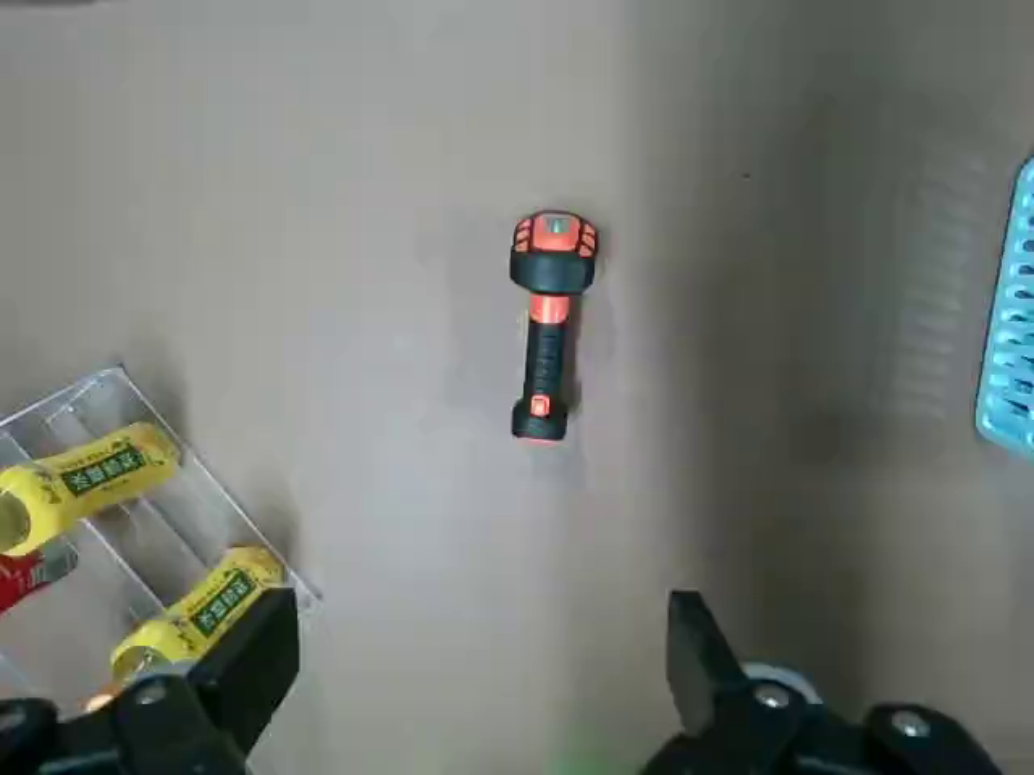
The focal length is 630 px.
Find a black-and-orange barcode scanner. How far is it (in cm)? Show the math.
Pixel: (554, 242)
Edge pixels: (532, 438), (558, 212)
Size in the image = sqrt((558 - 532)**2 + (438 - 212)**2) = 227 px
Real size ~ 19.1 cm
Distance = focal length * real size / size in the image = 630 * 19.1 / 227 = 53.0 cm
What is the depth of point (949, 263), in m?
0.56
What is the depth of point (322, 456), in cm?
61.7
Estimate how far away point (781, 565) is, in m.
0.61
